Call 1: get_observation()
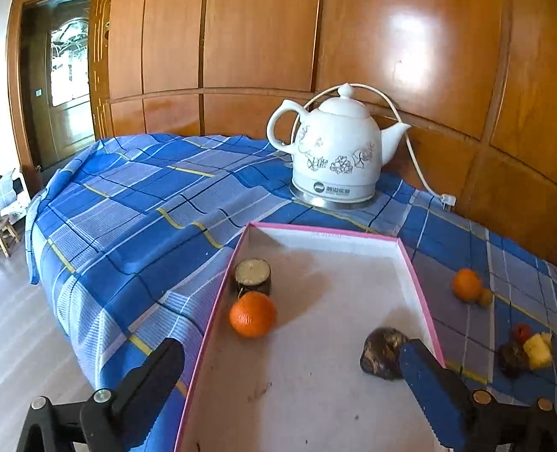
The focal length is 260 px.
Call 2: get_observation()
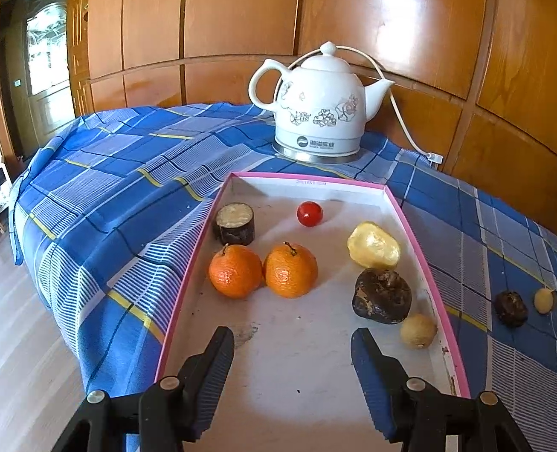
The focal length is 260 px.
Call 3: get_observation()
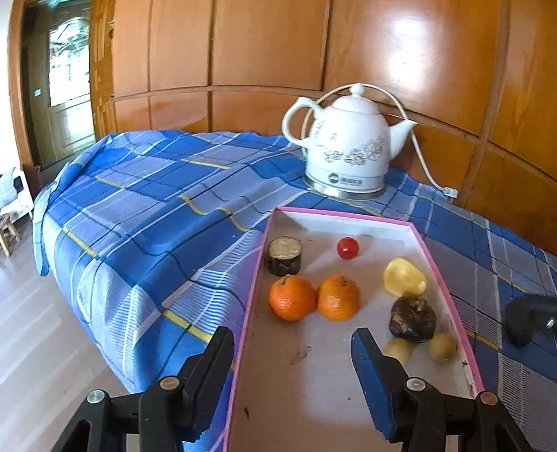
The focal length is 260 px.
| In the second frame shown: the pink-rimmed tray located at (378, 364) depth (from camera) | 8 cm |
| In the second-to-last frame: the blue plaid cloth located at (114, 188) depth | 31 cm |
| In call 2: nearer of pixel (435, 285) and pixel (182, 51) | Pixel (435, 285) |
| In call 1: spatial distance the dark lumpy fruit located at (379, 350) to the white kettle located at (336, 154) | 28 cm |
